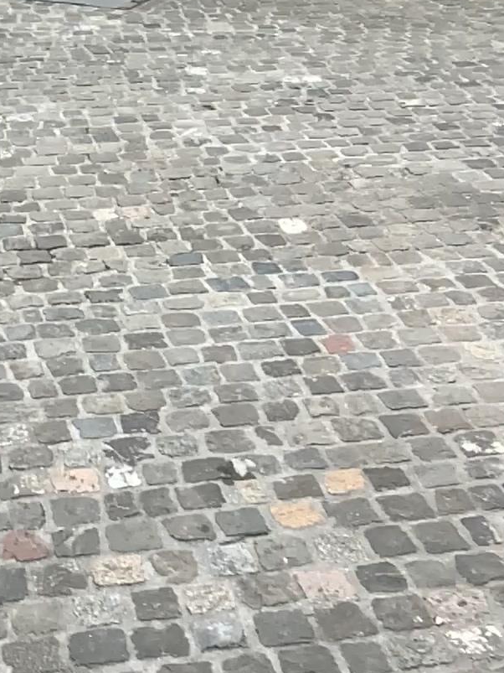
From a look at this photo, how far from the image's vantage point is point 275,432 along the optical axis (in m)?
2.92

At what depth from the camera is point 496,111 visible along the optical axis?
5.10m

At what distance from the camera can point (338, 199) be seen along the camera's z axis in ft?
13.9

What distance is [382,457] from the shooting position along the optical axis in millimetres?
2844

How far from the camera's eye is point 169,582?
241cm

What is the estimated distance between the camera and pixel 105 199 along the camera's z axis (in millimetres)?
4169

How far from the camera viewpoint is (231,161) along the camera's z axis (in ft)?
14.8

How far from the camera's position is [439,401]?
308cm

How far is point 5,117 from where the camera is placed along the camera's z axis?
484cm
